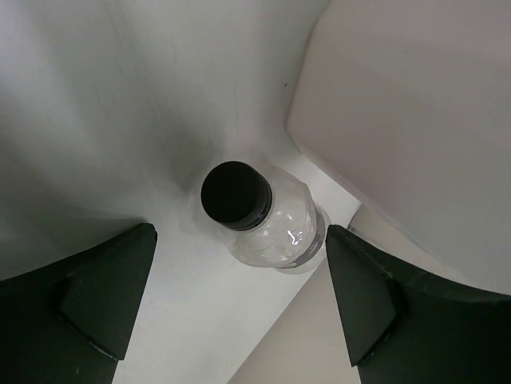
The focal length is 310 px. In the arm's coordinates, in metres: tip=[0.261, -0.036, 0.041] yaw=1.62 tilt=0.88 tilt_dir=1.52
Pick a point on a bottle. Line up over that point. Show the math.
Bottle: pixel (274, 226)
Going straight down, the gripper lands at: (238, 230)
Error right in the image ≈ 0.017 m
Error up in the image ≈ -0.008 m
Image right, in the arm's axes = (cos(yaw), sin(yaw)) = (cos(1.62), sin(1.62)) = (-0.049, 0.999)
Image up, in the arm's axes = (-sin(yaw), cos(yaw)) = (-0.999, -0.049)
Move = error right * image right + error up * image up = 0.017 * (-0.049, 0.999) + (-0.008) * (-0.999, -0.049) = (0.007, 0.017) m
New position = tip + move = (0.261, -0.036) + (0.007, 0.017) = (0.268, -0.019) m
Distance to move = sqrt(0.007^2 + 0.017^2) = 0.018 m
Lined up to begin with (within 0.02 m)? 0.018 < 0.02, so yes
